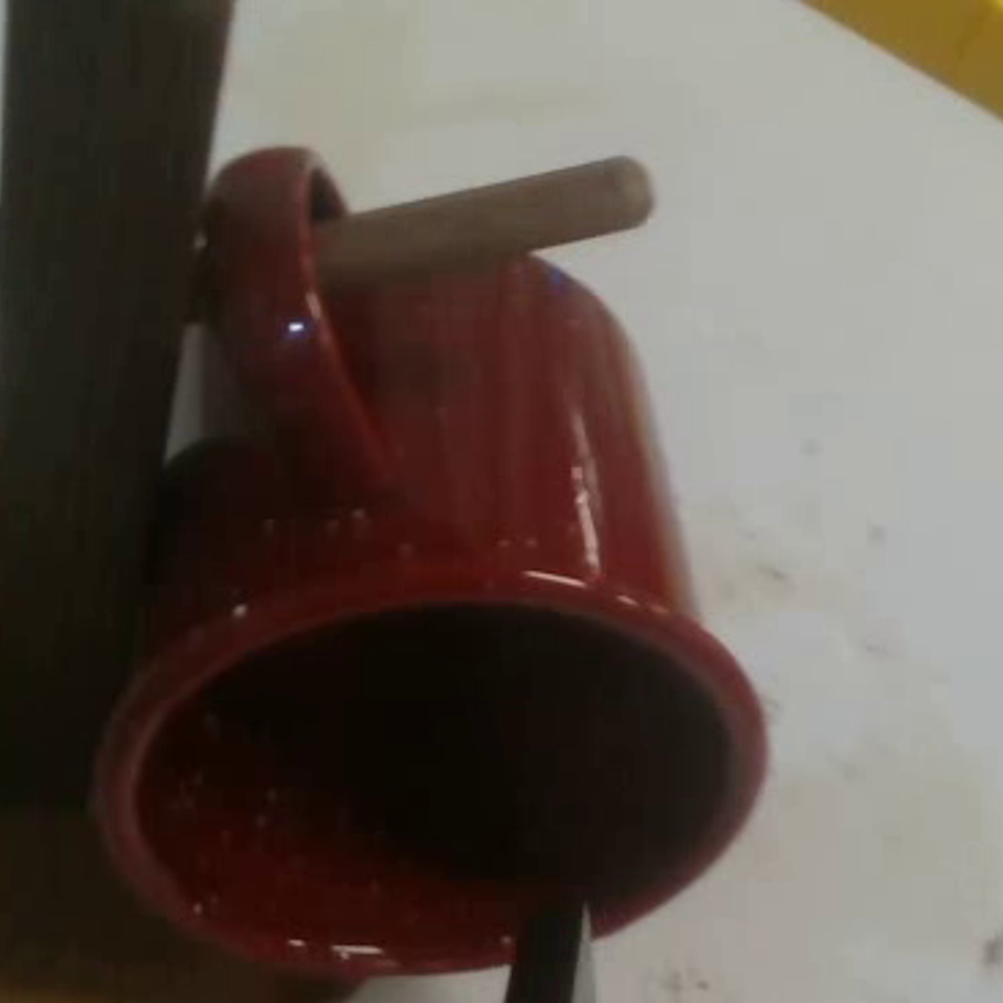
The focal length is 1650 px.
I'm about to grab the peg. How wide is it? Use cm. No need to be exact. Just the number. 1
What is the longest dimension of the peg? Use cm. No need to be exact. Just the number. 5
